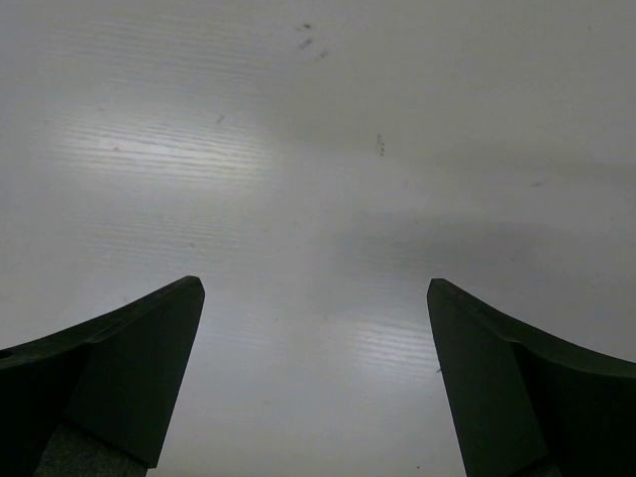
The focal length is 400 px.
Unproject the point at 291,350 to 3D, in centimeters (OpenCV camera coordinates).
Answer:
(-2.1, 8.9, 31.7)

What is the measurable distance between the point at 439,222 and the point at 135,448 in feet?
0.800

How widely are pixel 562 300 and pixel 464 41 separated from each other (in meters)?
0.206

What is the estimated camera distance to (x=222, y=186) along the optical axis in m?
0.296

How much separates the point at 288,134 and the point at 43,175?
0.188m

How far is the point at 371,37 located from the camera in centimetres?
27.3

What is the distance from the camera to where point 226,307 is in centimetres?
31.3

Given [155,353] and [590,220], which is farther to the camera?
[590,220]

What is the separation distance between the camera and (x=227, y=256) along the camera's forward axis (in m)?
0.306

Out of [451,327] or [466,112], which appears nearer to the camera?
[451,327]

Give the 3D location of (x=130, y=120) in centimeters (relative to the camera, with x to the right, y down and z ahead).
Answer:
(-13.7, -8.7, 29.1)

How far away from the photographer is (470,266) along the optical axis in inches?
11.71

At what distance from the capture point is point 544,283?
0.974 ft

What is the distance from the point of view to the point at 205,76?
283mm

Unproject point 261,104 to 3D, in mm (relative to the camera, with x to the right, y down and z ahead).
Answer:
(-40, -96, 284)

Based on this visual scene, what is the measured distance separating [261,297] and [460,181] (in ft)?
0.571

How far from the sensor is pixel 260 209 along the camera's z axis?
29.8 cm

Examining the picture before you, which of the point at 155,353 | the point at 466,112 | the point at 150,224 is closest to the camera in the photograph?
the point at 155,353

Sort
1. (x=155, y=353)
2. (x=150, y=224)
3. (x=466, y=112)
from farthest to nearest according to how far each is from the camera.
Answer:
(x=150, y=224), (x=466, y=112), (x=155, y=353)

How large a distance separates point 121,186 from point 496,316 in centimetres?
28.4

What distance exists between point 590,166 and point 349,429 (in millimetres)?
276

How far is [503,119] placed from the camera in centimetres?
27.7

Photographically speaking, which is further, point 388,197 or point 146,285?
point 146,285
